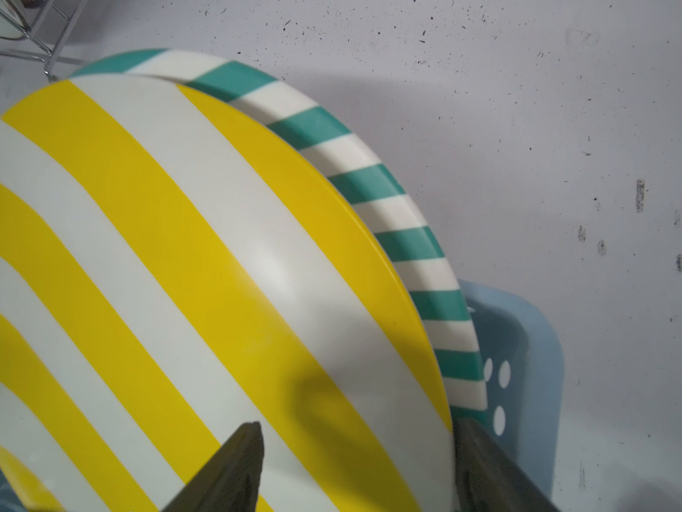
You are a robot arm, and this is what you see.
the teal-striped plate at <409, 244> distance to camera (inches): 3.7
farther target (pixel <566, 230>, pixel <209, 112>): pixel <566, 230>
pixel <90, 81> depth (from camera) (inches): 4.1
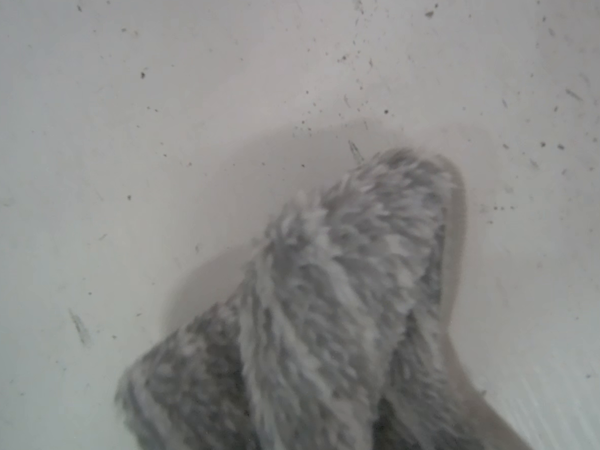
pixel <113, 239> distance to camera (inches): 4.0
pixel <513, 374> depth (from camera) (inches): 3.7
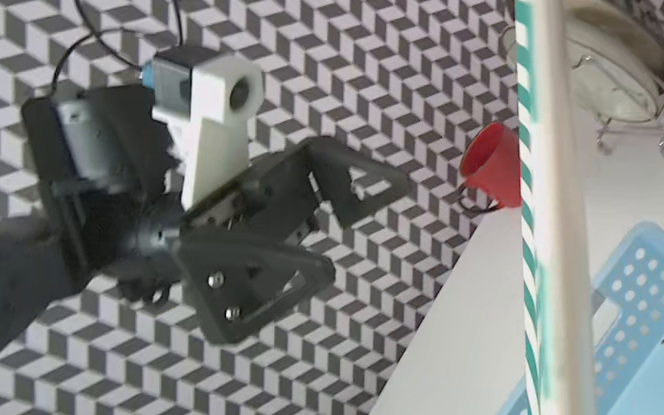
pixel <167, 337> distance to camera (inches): 31.1
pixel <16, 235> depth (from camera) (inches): 17.1
